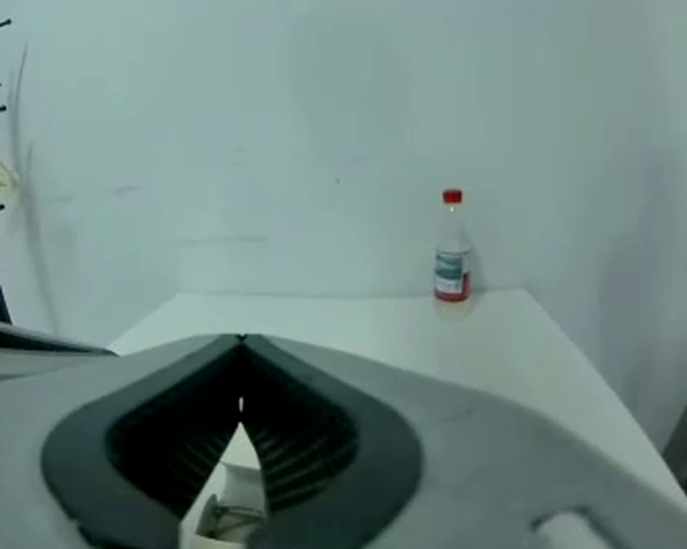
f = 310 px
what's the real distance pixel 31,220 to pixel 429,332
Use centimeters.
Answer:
Approximately 131.0 centimeters.
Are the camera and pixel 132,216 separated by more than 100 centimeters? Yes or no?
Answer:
No.
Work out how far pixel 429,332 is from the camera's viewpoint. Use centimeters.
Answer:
Approximately 58.7 centimeters.
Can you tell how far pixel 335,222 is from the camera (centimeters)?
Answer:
Approximately 67.1 centimeters.
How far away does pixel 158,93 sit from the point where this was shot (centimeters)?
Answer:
Approximately 57.1 centimeters.
